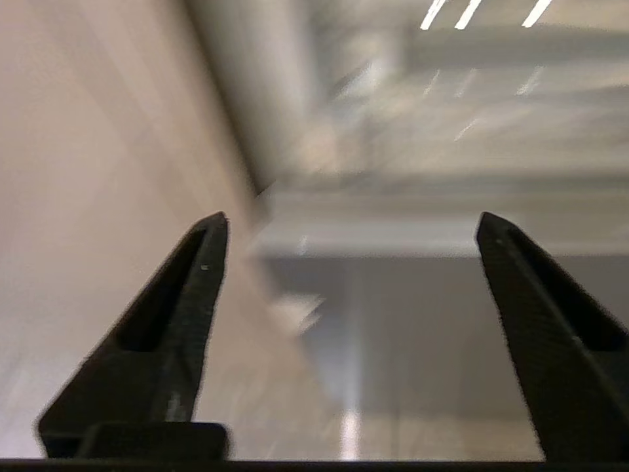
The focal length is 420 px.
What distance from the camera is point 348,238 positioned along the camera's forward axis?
0.298 m

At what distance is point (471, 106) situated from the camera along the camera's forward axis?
276 millimetres

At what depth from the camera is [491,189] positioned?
30.8 centimetres

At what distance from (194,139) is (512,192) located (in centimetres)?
24.2

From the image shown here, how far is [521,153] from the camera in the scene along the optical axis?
0.956 ft

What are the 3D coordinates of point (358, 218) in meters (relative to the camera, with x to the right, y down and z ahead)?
(0.031, -0.013, 0.305)

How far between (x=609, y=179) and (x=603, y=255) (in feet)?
0.187

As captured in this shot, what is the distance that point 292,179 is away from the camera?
329 mm

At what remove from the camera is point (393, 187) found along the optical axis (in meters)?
0.314

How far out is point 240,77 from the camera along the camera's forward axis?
0.266m

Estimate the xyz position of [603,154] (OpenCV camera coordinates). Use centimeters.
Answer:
(19.7, -5.6, 28.3)

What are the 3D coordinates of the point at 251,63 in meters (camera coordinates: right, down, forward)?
(-0.039, -0.105, 0.256)

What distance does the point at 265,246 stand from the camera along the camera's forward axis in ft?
1.007

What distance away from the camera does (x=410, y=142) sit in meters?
0.299

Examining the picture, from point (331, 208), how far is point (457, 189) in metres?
0.093

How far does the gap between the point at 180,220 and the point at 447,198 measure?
261 mm

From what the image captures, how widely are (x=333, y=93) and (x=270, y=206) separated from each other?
0.097 m

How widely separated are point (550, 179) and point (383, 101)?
13.3cm
